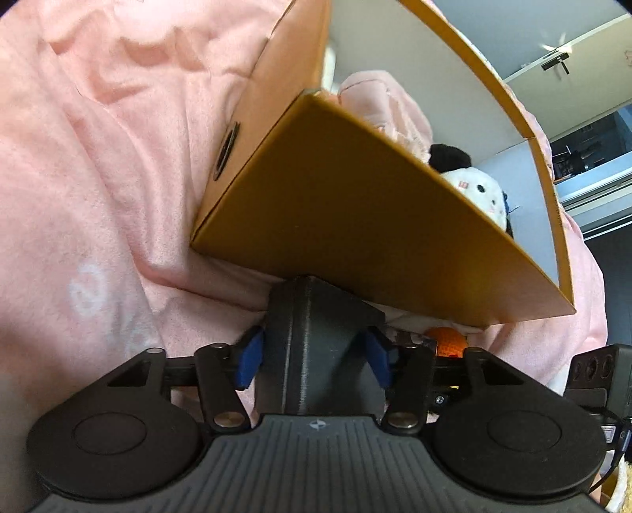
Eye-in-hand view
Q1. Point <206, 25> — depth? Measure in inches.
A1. Approximately 6 inches

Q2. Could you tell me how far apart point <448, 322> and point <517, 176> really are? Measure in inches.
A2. Approximately 8 inches

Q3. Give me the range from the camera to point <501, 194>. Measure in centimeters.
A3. Approximately 20 centimeters

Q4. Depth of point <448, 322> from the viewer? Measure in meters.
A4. Approximately 0.23 meters

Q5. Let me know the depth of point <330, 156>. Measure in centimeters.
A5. Approximately 7 centimeters

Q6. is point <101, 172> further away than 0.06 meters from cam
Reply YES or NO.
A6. YES

